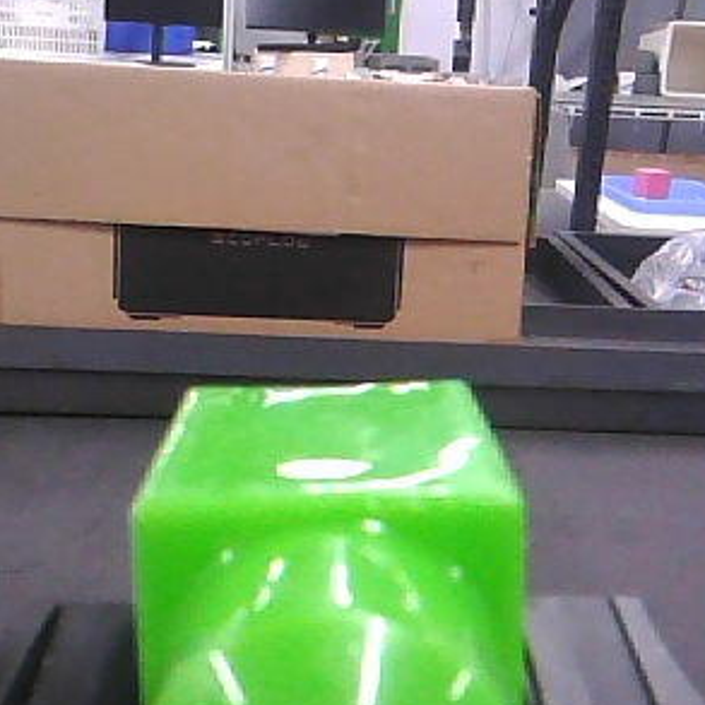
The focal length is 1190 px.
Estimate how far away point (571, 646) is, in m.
0.097
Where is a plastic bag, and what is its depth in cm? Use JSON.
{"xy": [696, 270], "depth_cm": 178.0}
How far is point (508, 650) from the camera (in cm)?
8.8
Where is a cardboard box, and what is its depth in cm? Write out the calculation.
Position in the image: (152, 198)
Edges: (247, 330), (257, 75)
Size in pixels = √((257 - 247)² + (330 - 75)²) = 255 px
True size ≈ 21.1 cm
Distance = focal length × true size / size in pixels = 1190 × 21.1 / 255 = 98.5 cm
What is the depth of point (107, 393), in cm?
99.3
